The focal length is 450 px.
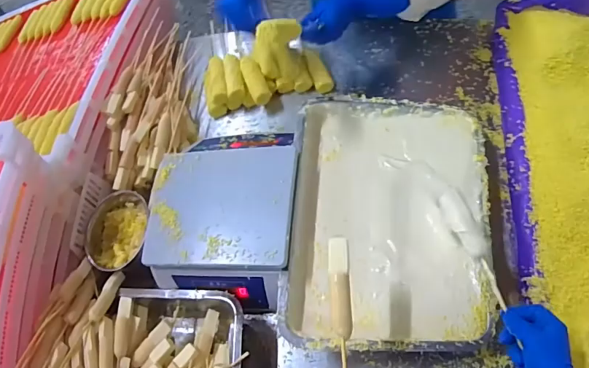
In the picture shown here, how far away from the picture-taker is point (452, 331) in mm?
542

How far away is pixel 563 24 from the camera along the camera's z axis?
71.4 centimetres

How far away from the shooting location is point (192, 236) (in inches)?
25.12

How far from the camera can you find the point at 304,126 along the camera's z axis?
27.57 inches

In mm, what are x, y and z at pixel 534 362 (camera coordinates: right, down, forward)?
(254, 195, 410)

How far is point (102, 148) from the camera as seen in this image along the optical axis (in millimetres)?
816

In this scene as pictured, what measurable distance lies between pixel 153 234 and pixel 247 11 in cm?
39.0

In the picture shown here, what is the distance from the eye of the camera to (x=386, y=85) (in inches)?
33.28

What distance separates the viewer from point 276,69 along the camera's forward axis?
2.799 feet

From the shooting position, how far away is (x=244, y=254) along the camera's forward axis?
604 mm

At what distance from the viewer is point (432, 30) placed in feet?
2.891

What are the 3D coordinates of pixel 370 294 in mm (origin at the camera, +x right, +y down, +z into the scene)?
(101, 150, 592)

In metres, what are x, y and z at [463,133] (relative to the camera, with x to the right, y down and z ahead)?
(0.264, -0.084, 0.672)
